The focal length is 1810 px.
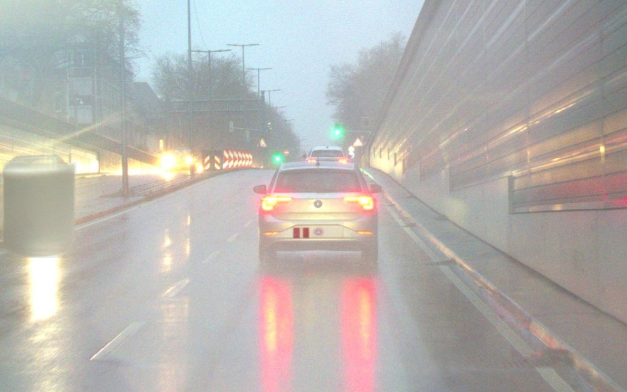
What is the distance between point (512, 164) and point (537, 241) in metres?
3.54

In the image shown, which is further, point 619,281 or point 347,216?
point 347,216

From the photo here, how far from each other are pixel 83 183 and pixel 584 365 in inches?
1530

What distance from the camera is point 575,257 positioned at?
18385 millimetres

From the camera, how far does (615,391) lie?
1188 cm

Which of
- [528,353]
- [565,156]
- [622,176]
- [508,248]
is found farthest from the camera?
[508,248]

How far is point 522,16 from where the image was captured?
2454 centimetres

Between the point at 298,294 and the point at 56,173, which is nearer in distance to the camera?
the point at 298,294

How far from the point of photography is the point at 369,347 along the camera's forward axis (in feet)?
80.9

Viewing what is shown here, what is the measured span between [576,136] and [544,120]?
10.9 feet

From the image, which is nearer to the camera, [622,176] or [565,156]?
[622,176]

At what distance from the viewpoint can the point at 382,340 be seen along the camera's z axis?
24.8 meters

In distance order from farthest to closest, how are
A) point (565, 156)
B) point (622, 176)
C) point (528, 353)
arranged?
point (565, 156), point (622, 176), point (528, 353)

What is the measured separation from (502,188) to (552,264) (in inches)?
251

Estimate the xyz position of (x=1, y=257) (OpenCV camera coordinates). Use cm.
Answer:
(-458, 89, 2651)

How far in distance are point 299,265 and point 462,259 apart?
104 inches

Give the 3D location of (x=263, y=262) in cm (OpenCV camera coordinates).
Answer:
(-67, 90, 2469)

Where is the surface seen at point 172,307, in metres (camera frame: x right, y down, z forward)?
(-1.45, 1.14, 18.65)

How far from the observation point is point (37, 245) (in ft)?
97.1

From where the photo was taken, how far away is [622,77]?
15.5 metres

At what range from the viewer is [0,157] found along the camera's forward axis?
1222 inches

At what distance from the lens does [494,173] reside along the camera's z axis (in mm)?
29601

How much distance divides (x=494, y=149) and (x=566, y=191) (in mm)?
10015
